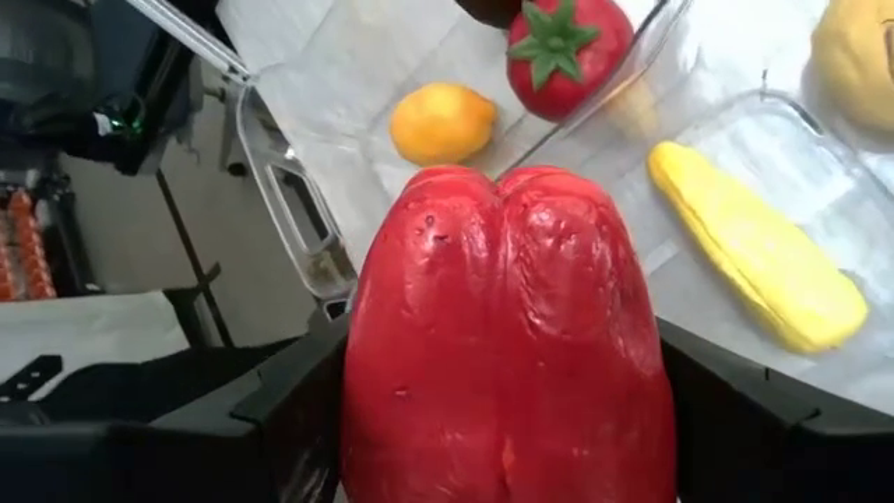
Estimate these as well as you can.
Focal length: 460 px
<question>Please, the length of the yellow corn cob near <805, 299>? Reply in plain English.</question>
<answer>Around 12.6 centimeters long.</answer>
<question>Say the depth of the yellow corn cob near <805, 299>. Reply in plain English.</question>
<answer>The depth is 20.6 centimeters.</answer>
